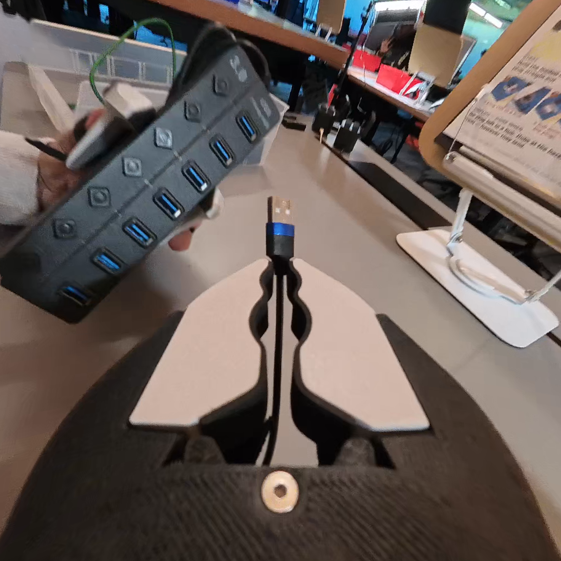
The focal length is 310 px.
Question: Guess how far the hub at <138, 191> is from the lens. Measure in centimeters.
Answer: It's 16.1 centimeters away.

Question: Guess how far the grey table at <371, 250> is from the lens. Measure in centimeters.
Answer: It's 44.4 centimeters away.

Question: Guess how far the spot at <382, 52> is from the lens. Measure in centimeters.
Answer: It's 258.7 centimeters away.

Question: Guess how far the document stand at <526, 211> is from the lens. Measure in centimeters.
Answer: It's 32.1 centimeters away.

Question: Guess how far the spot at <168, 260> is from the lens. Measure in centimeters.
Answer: It's 30.7 centimeters away.

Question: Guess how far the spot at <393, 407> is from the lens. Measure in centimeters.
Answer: It's 6.9 centimeters away.

